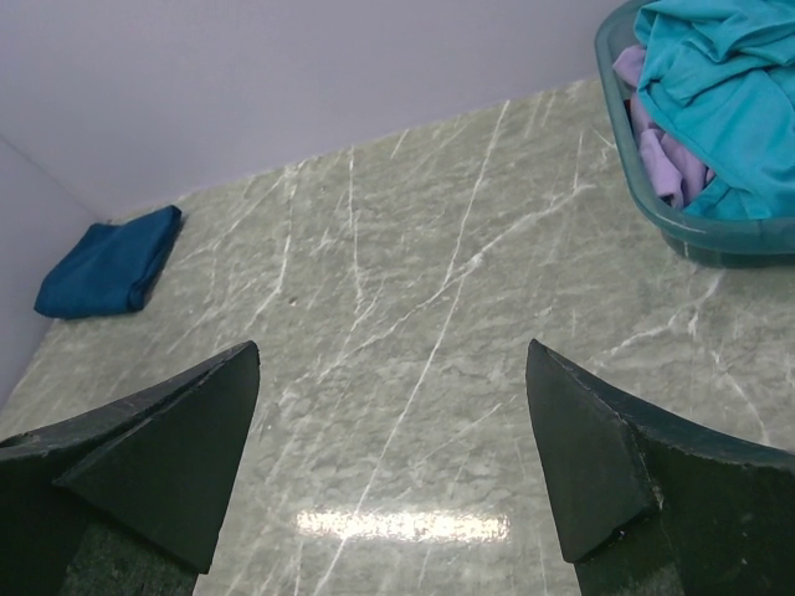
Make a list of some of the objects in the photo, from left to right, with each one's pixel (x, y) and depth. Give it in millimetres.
- folded navy cloth: [113, 270], 761 mm
- purple cloth: [676, 175], 396 mm
- teal laundry basket: [708, 242], 369 mm
- turquoise cloth: [718, 76], 413 mm

